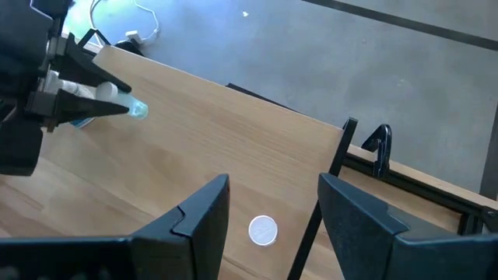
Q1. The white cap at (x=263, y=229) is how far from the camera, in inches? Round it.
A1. 9 in

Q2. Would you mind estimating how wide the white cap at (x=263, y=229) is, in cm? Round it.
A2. 3 cm

